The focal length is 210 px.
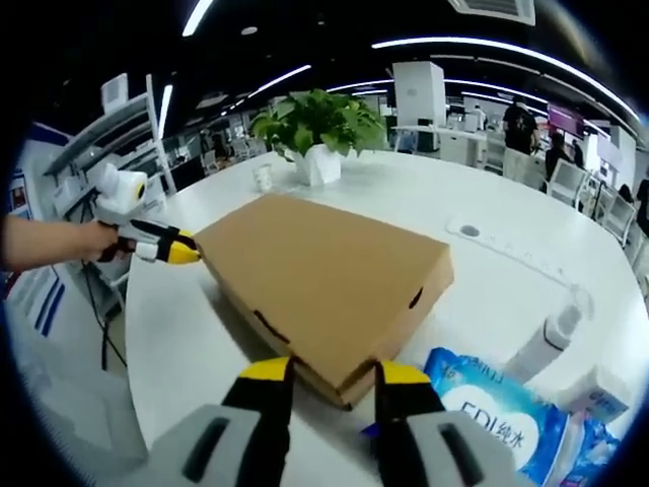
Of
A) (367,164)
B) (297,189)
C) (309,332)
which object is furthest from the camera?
(367,164)

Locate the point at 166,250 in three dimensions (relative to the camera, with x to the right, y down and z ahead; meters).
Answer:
(-0.222, -0.015, 0.221)

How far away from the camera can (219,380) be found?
0.185 metres

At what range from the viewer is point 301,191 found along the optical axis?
0.601 meters

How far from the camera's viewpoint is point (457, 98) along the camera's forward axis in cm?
391.2

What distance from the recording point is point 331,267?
158 millimetres

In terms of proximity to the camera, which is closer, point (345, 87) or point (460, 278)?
point (460, 278)

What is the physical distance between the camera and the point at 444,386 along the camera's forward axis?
13.1 centimetres

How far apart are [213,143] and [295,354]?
21.630ft

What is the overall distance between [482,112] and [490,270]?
20.171 ft

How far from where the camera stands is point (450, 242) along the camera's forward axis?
1.069 feet

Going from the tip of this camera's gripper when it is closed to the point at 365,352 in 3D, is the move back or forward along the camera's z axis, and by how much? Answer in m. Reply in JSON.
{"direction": "back", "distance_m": 0.023}

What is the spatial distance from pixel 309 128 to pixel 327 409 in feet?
1.906

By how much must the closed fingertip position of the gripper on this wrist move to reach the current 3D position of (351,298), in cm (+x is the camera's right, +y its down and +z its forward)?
(0.0, -3.2, 0.5)

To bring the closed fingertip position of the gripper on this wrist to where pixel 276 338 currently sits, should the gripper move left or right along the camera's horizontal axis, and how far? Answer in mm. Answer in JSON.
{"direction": "left", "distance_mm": 47}

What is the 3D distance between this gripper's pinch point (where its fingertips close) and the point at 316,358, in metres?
0.031

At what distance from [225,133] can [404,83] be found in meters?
5.030

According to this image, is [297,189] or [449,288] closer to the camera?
[449,288]

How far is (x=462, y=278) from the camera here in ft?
0.849

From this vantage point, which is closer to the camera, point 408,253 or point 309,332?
point 309,332

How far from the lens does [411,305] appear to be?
0.127m

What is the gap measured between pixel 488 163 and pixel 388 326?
3.076 metres

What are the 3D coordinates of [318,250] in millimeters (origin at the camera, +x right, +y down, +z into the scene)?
(-12, -9, 178)

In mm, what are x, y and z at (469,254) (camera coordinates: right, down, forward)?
(218, -11, 296)

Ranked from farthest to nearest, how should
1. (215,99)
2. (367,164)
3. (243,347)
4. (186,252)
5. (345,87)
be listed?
1. (345,87)
2. (215,99)
3. (367,164)
4. (186,252)
5. (243,347)

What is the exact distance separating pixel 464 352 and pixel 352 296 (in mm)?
151

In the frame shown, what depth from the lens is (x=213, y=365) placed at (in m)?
0.199
